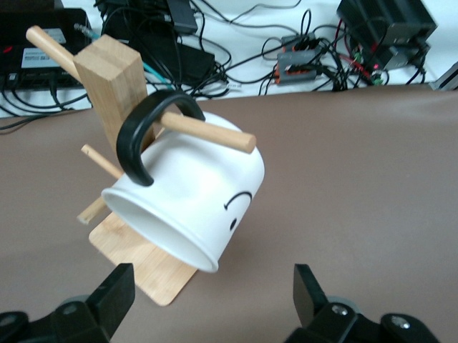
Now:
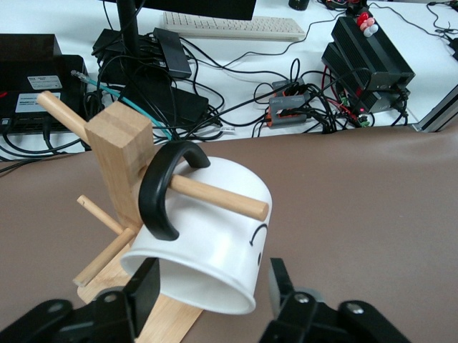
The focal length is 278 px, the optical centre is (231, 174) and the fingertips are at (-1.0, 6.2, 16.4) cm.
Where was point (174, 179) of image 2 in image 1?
[165, 115]
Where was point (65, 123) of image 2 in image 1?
[56, 60]
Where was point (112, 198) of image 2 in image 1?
[110, 139]
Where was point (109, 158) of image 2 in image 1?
[100, 93]
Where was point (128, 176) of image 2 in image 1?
[120, 112]
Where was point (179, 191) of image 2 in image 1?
[169, 127]
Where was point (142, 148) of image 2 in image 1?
[132, 84]
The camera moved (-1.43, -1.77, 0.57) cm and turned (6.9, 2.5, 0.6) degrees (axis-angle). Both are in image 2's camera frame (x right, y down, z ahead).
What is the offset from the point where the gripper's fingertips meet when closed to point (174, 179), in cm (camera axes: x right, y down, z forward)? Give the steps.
Same point in image 1: (165, 115)
Lens distortion: small
Corrected for the turn = (165, 115) rotated by (-6.9, -2.5, -0.6) degrees = (153, 150)
Shift in y = 150 - 179 = -29 px
Pixels from centre = 150 - 174 = -24 px
Depth = (focal length · move down - pixels from centre · move ahead) / shift = (278 · (-1.77) - (-24) · 0.57) / (-29) = (-492.06 - (-13.68)) / (-29) = -478.38 / (-29) = 16.5 cm
Right of the camera = (x - centre x) · depth / focal length = (174 - 231) · 16.5 / 278 = -3.4 cm
Down from the camera = (y - centre y) · depth / focal length = (179 - 174) · 16.5 / 278 = 0.3 cm
From the fingertips = (right, down, depth) - fingertips = (-3.4, 0.3, 16.5) - (-1.0, 6.2, 16.4) = (-2.4, -5.9, 0.1) cm
Between the fingers? no
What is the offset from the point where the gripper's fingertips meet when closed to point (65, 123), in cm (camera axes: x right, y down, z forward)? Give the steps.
Same point in image 1: (56, 60)
Lens distortion: small
Corrected for the turn = (56, 60) rotated by (-6.9, -2.5, -0.6) degrees = (45, 97)
Shift in y = 97 - 123 = -26 px
Pixels from centre = 97 - 174 = -77 px
Depth = (focal length · move down - pixels from centre · move ahead) / shift = (278 · (-1.77) - (-77) · 0.57) / (-26) = (-492.06 - (-43.89)) / (-26) = -448.17 / (-26) = 17.2 cm
Right of the camera = (x - centre x) · depth / focal length = (65 - 231) · 17.2 / 278 = -10.3 cm
Down from the camera = (y - centre y) · depth / focal length = (123 - 174) · 17.2 / 278 = -3.2 cm
From the fingertips = (right, down, depth) - fingertips = (-10.3, -3.2, 17.2) - (-1.0, 6.2, 16.4) = (-9.3, -9.4, 0.8) cm
Between the fingers? no
